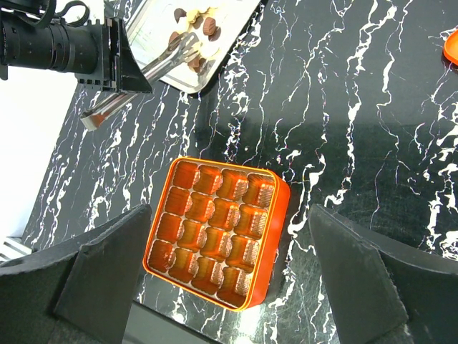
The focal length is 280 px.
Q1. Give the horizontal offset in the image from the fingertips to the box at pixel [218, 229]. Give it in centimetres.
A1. Left: 1.8 centimetres

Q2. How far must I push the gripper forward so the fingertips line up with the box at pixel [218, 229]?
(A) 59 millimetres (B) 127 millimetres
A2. B

